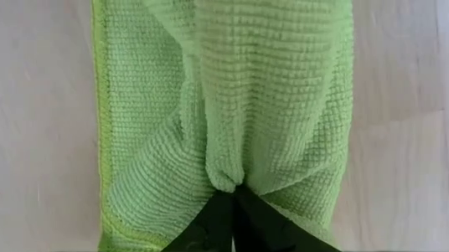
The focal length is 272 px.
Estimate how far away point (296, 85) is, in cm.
9.6
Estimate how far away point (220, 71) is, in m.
0.097
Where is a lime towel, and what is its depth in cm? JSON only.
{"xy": [266, 109], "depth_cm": 9.9}
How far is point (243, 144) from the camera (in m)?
0.104
